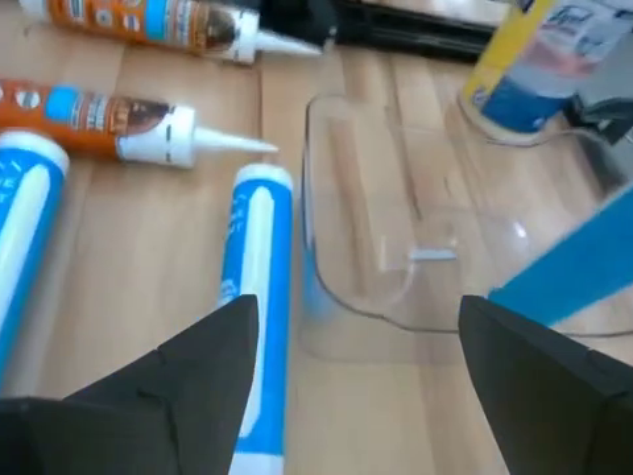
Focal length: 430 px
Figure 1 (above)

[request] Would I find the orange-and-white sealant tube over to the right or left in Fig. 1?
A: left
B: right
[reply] A
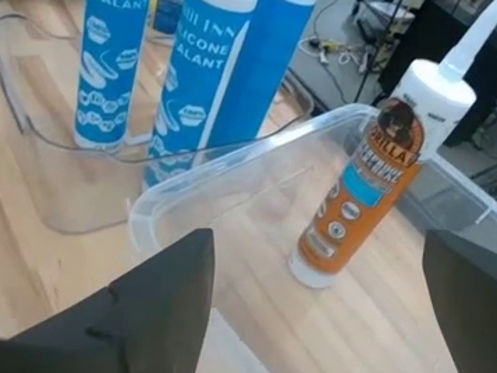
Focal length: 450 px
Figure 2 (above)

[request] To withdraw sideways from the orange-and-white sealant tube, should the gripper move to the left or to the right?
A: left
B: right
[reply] A
